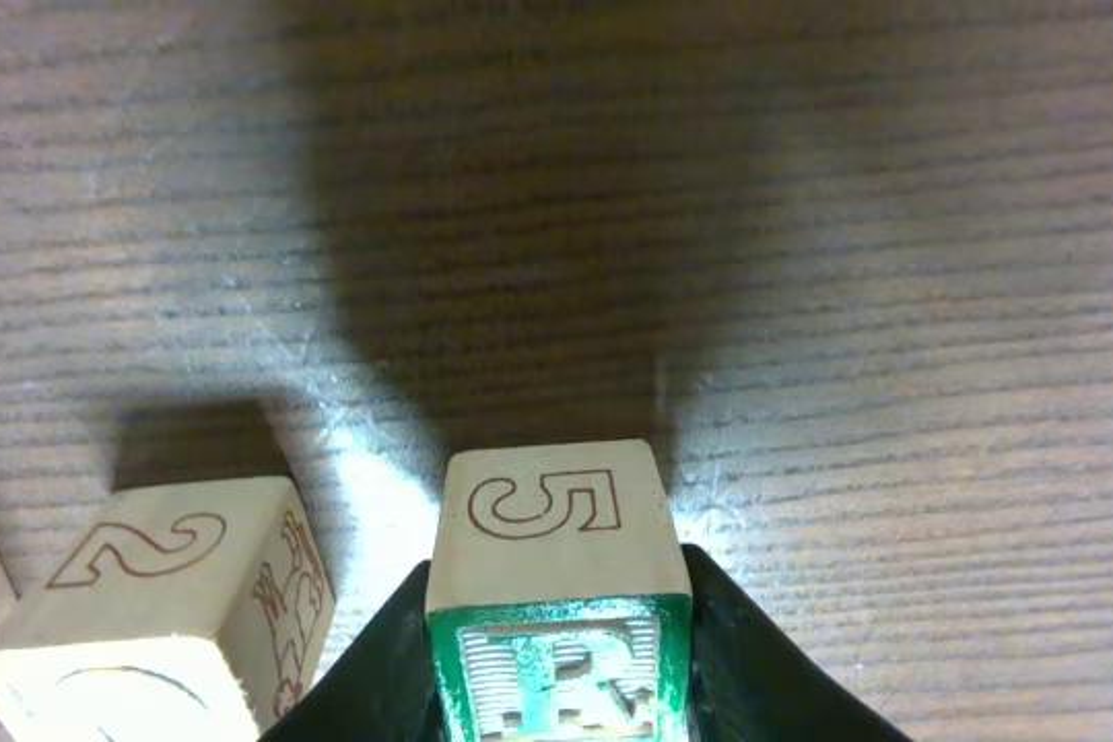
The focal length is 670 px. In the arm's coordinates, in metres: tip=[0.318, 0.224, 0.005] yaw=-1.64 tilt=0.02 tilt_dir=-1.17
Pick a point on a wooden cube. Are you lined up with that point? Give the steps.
Wooden cube: at (557, 588)
Spot straight below the gripper: (542, 613)
Error right in the image ≈ 0.001 m
Error up in the image ≈ 0.016 m
Image right, in the arm's axes = (cos(yaw), sin(yaw)) = (cos(-1.64), sin(-1.64)) = (-0.069, -0.998)
Image up, in the arm's axes = (-sin(yaw), cos(yaw)) = (0.998, -0.069)
Move = error right × image right + error up × image up = 0.001 × (-0.069, -0.998) + 0.016 × (0.998, -0.069) = (0.016, -0.002) m
Goal = tip + move = (0.318, 0.224) + (0.016, -0.002) = (0.334, 0.222) m
Length of the move = √(0.016² + (-0.002)²) = 0.016 m
Lined up (within 0.02 m)? 0.016 < 0.02, so yes
